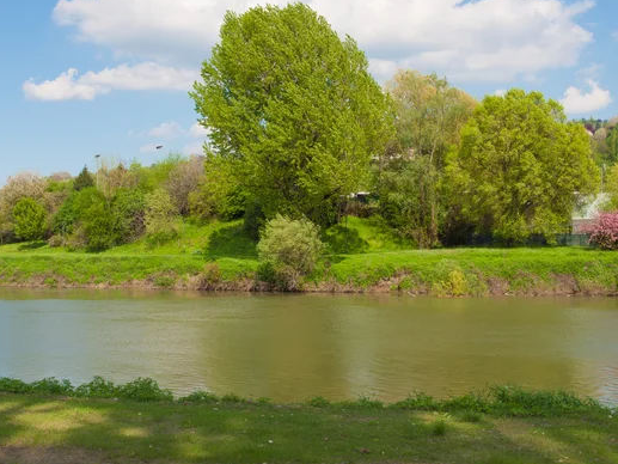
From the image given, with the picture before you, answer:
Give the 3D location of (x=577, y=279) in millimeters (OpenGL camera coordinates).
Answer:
(16820, -2954, -38746)

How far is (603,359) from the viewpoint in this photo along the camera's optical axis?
65.7ft

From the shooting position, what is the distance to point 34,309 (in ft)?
111

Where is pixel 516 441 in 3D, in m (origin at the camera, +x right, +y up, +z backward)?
(2.88, -2.91, -8.55)

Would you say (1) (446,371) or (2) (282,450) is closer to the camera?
(2) (282,450)

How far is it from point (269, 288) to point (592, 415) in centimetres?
3348

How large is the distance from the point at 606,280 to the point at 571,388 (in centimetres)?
2467

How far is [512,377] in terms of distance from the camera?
1755cm

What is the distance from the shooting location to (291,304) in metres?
35.7

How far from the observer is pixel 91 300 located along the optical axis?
125 ft

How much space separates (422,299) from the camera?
3756 cm

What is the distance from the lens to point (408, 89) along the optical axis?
5322 centimetres

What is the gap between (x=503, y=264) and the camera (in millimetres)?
40078

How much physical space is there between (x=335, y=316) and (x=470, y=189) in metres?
21.6

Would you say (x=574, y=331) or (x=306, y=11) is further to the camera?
(x=306, y=11)

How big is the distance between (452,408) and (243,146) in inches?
1345

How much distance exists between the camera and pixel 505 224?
153 ft

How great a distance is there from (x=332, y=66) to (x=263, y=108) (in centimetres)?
565

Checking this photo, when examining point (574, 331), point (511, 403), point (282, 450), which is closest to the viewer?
point (282, 450)

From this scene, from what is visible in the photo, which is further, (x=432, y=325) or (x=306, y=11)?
(x=306, y=11)

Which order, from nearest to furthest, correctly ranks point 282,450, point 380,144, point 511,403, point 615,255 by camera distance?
point 282,450
point 511,403
point 615,255
point 380,144

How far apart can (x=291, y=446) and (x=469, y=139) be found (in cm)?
4251

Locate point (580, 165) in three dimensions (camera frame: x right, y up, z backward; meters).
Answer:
(20.05, 4.90, -45.81)
